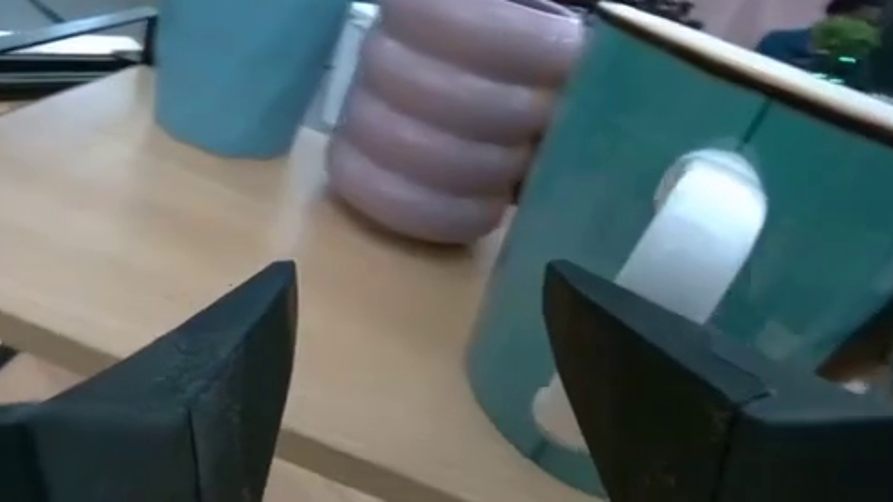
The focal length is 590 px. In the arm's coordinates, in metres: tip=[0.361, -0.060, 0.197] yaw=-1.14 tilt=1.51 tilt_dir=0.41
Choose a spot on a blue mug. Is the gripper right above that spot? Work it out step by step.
Blue mug: pixel (252, 26)
Spot straight below the gripper: below the image
Error right in the image ≈ -0.062 m
Error up in the image ≈ 0.152 m
Image right, in the arm's axes = (cos(yaw), sin(yaw)) = (cos(-1.14), sin(-1.14)) = (0.418, -0.909)
Image up, in the arm's axes = (-sin(yaw), cos(yaw)) = (0.909, 0.418)
Move = error right × image right + error up × image up = -0.062 × (0.418, -0.909) + 0.152 × (0.909, 0.418) = (0.112, 0.120) m
New position = tip + move = (0.361, -0.060) + (0.112, 0.120) = (0.473, 0.060) m
Length of the move = √(0.112² + 0.120²) = 0.164 m
Lined up (within 0.02 m)? 0.164 ≥ 0.02, so no
